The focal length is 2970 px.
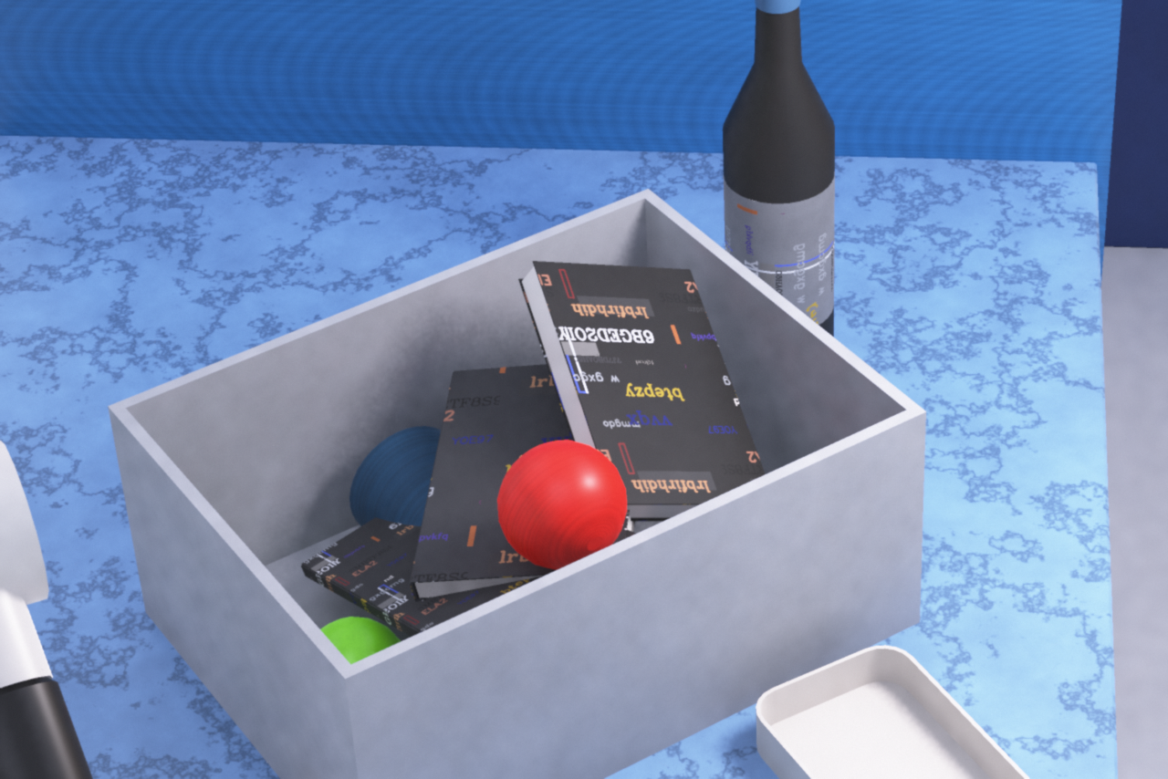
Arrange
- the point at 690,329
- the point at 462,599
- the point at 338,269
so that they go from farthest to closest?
the point at 338,269 > the point at 690,329 > the point at 462,599

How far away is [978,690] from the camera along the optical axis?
1832 millimetres

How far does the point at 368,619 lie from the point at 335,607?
0.11 meters

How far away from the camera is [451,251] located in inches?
88.04

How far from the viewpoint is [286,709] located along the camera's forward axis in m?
1.73

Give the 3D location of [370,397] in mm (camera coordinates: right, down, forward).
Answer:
(-139, 5, 1929)

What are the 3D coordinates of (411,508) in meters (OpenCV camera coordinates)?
(-0.110, 0.076, 1.888)

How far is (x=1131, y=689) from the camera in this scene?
301.2cm

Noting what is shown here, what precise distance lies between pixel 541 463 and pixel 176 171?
71.6 cm

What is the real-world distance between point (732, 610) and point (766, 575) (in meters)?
0.03

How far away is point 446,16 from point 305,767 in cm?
73.8

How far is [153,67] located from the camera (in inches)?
92.04

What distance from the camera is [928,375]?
2.09 meters

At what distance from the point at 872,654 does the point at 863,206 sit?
20.86 inches

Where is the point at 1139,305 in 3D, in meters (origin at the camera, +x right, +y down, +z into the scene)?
(0.661, -0.100, 3.530)

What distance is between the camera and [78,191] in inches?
91.56

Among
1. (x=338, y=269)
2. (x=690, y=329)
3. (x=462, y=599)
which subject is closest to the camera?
(x=462, y=599)

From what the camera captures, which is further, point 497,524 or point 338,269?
point 338,269

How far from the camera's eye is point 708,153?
2.33 meters

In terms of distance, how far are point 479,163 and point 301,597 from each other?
0.52 meters

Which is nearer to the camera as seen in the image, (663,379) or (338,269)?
(663,379)

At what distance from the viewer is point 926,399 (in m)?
2.06
